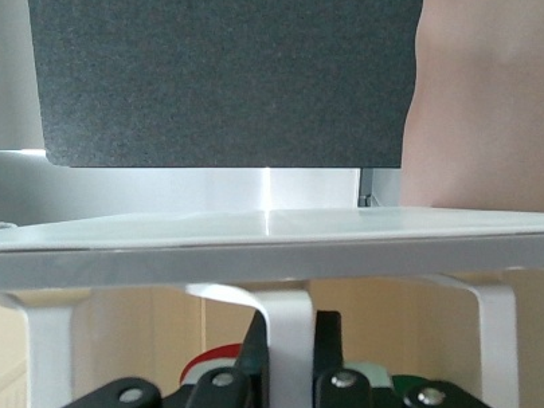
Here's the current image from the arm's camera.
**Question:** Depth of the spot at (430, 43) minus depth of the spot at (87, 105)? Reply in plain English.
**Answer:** Estimated -81.6 in.

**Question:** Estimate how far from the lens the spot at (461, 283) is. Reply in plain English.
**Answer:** About 6.4 in.

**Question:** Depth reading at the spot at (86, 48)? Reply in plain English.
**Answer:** I'd say 97.4 in.

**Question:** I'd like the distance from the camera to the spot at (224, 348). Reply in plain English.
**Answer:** It's 8.7 in away.

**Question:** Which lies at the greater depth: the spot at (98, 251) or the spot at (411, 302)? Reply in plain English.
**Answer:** The spot at (411, 302), I'd say.

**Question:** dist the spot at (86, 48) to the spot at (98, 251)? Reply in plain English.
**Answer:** Approximately 101.1 in.

